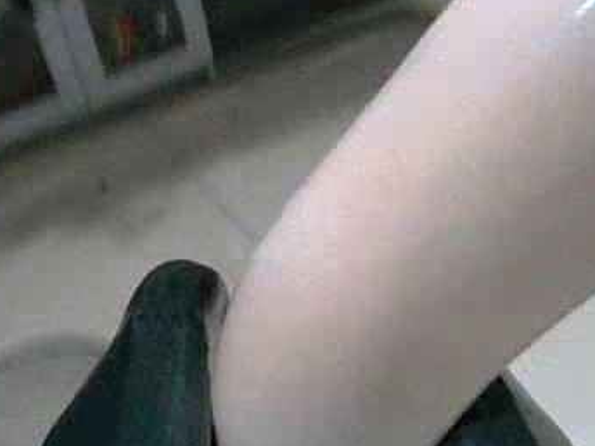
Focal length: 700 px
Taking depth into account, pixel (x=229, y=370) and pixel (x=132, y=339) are 1 cm apart.
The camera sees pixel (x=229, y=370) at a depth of 6 cm.
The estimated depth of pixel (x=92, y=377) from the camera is 6 cm.
